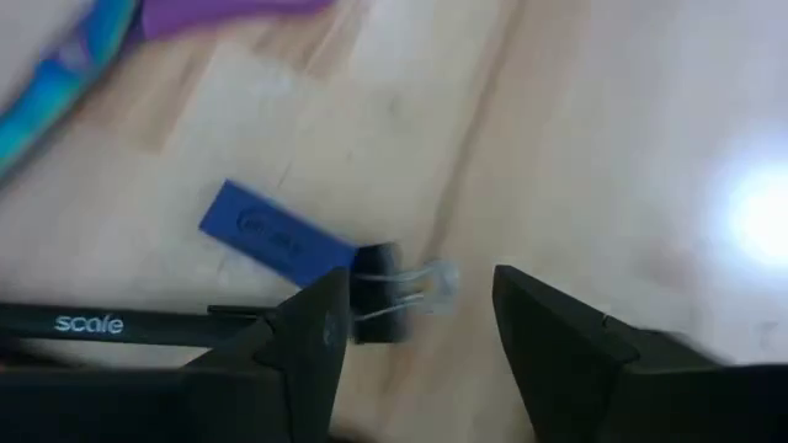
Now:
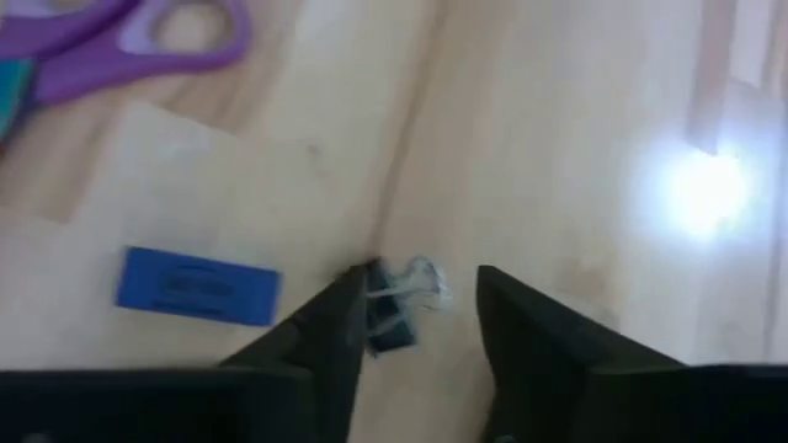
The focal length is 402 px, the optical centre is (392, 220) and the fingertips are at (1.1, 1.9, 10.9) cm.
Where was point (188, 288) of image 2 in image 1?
[259, 233]
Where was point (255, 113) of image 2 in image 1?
[340, 60]
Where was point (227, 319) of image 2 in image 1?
[287, 273]
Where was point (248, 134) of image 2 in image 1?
[333, 79]
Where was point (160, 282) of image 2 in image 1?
[239, 221]
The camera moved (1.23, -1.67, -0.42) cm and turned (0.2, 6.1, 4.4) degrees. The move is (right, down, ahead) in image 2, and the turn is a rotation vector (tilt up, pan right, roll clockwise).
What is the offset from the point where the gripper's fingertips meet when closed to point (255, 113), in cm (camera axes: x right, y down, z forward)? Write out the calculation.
Same point in image 1: (340, 60)
Lens distortion: small
With the camera's turn undone = (340, 60) rotated by (-0.2, -6.1, -4.4) degrees = (283, 64)
Parallax in y = 64 − 113 = -49 px
Pixels from centre = 64 − 220 = -156 px
Depth = (focal length × move down − pixels from centre × move ahead) / parallax = (402 × (-1.67) − (-156) × (-0.42)) / (-49) = (-671.34 − 65.52) / (-49) = -736.86 / (-49) = 15.0 cm
Right of the camera = (x − centre x) × depth / focal length = (255 − 392) × 15.0 / 402 = -5.1 cm
Down from the camera = (y − centre y) × depth / focal length = (113 − 220) × 15.0 / 402 = -4.0 cm
Offset = (right, down, depth) − fingertips = (-5.1, -4.0, 15.0) − (1.1, 1.9, 10.9) = (-6.2, -5.9, 4.1) cm
Between the fingers? no
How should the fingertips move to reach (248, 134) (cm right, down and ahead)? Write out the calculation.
Same point in image 1: (333, 79)
Lens distortion: small
With the camera's turn undone = (333, 79) rotated by (-0.2, -6.1, -4.4) degrees = (278, 84)
Parallax in y = 84 − 134 = -50 px
Pixels from centre = 84 − 220 = -136 px
Depth = (focal length × move down − pixels from centre × move ahead) / parallax = (402 × (-1.67) − (-136) × (-0.42)) / (-50) = (-671.34 − 57.12) / (-50) = -728.46 / (-50) = 14.6 cm
Right of the camera = (x − centre x) × depth / focal length = (248 − 392) × 14.6 / 402 = -5.2 cm
Down from the camera = (y − centre y) × depth / focal length = (134 − 220) × 14.6 / 402 = -3.1 cm
Offset = (right, down, depth) − fingertips = (-5.2, -3.1, 14.6) − (1.1, 1.9, 10.9) = (-6.3, -5.0, 3.7) cm
Between the fingers? no
